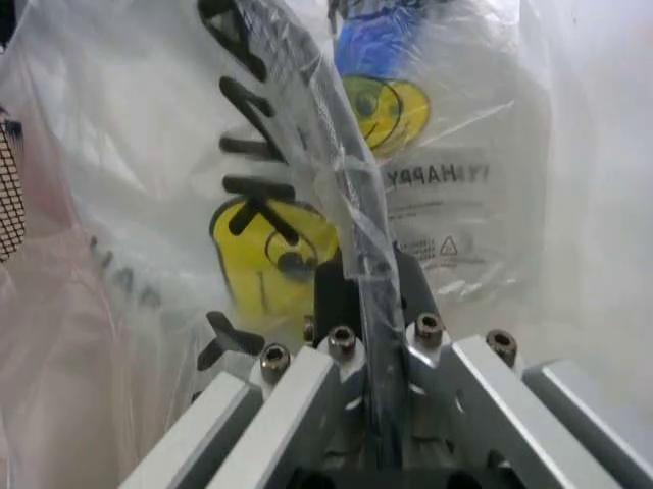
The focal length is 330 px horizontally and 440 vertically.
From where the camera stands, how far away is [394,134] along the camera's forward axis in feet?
1.105

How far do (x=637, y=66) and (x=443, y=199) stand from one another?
16.8 centimetres

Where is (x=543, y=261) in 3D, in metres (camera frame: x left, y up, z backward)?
(-0.229, -0.010, -0.334)

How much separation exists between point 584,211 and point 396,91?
200mm

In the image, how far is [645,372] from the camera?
33.4 centimetres

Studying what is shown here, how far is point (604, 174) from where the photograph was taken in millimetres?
293

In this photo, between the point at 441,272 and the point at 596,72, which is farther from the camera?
the point at 441,272

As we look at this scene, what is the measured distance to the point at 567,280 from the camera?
336 millimetres

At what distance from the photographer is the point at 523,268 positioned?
0.336 metres

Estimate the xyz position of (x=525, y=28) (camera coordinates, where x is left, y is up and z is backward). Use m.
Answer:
(-0.175, 0.141, -0.276)

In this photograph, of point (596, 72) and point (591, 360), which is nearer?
point (596, 72)

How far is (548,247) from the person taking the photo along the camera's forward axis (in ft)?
1.089

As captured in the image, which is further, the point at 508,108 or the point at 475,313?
the point at 475,313

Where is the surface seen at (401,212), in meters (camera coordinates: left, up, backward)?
(-0.086, 0.029, -0.354)

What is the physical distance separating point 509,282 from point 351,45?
0.246 m

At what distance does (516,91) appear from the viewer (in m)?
0.288

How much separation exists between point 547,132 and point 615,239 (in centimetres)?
10.5

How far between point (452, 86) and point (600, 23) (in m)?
0.114

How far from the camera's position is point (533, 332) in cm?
37.2

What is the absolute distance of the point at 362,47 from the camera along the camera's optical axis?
0.317m

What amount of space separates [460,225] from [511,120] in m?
0.090
